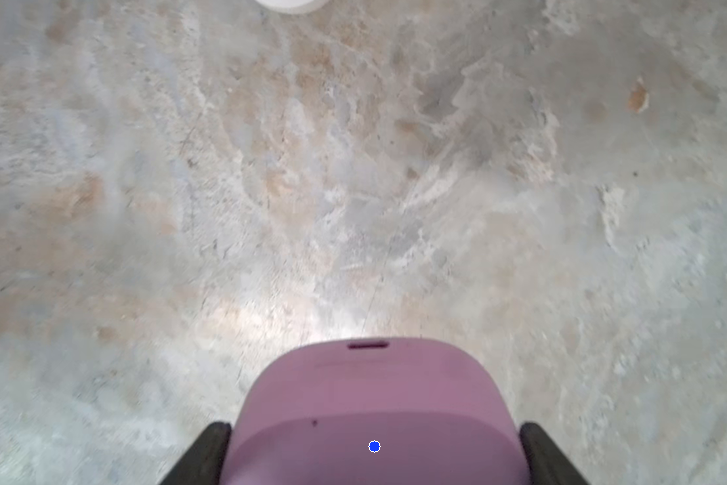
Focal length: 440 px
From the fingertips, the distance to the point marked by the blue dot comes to 2.2 cm.
